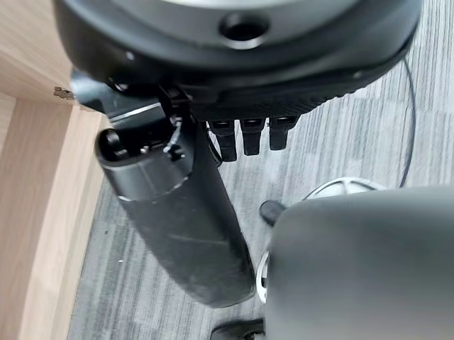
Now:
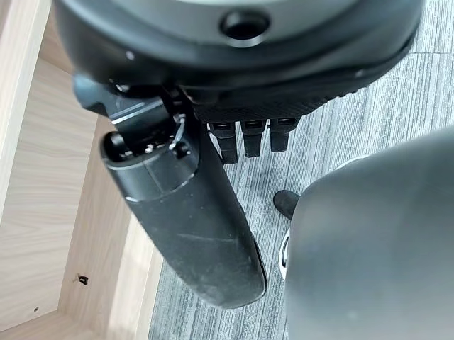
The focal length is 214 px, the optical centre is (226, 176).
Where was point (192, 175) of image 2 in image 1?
moved
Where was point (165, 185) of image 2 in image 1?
moved
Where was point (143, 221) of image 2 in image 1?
on the gripper
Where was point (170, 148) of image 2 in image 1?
moved
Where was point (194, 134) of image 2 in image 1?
on the gripper
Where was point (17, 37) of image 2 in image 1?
out of view
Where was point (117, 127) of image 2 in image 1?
on the gripper
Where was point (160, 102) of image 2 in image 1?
on the gripper
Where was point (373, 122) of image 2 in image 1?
hidden
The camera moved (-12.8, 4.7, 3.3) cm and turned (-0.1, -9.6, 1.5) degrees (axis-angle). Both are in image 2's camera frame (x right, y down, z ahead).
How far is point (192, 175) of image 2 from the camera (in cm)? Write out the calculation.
Match in image 1: it moved, so can't triangulate
Depth by eye ≈ 6.5 cm
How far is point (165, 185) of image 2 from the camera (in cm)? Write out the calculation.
Match in image 1: it moved, so can't triangulate
Depth by eye ≈ 6.3 cm
